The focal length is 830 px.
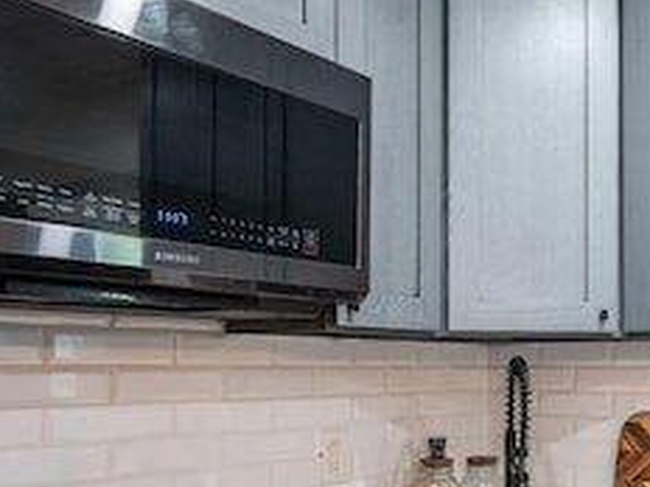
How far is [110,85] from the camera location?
123 centimetres

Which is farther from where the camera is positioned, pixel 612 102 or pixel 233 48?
pixel 612 102

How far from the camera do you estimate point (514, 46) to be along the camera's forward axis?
1856 mm

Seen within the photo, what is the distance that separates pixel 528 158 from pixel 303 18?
1.89 feet

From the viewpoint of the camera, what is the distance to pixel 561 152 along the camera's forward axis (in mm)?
1827

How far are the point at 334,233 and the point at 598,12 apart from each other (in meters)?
0.89

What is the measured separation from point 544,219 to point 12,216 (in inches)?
43.0

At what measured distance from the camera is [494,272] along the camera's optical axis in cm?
179

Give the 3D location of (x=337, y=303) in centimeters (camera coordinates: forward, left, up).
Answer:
(153, -3, -11)

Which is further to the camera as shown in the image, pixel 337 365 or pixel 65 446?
pixel 337 365

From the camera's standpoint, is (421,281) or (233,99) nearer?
(233,99)

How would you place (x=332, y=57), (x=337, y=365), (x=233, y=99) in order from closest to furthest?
(x=233, y=99) < (x=332, y=57) < (x=337, y=365)

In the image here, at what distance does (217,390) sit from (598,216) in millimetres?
898

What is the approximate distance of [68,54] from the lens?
1.19 meters

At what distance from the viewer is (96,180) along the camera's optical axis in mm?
1187

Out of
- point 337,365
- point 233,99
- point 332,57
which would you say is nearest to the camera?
point 233,99

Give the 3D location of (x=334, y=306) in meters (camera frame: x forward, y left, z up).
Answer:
(1.56, -0.03, -0.12)

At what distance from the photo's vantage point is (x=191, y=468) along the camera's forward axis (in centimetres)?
169

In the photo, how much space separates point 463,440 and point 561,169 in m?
0.87

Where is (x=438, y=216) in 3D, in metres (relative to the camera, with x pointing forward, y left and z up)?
(1.79, -0.25, 0.05)

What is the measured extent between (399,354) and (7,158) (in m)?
1.21

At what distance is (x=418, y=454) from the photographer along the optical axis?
2147mm

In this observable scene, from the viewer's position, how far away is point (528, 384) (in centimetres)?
220
